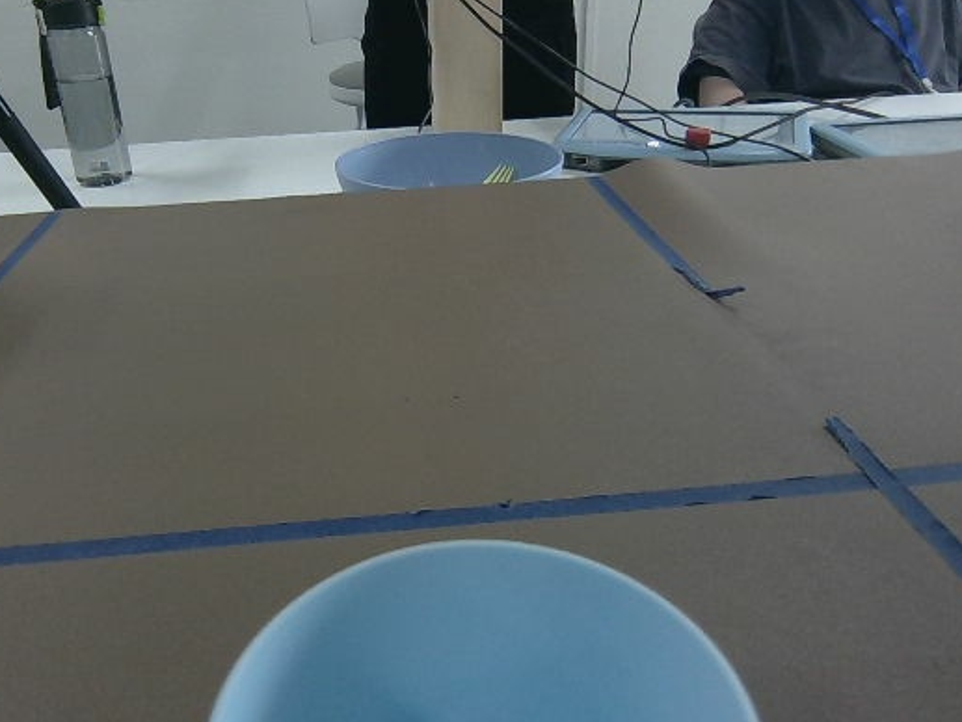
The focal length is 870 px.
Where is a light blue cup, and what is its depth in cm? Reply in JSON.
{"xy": [443, 652], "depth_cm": 17.5}
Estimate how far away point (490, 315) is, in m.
0.448
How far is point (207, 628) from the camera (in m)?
0.259
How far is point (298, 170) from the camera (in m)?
1.102
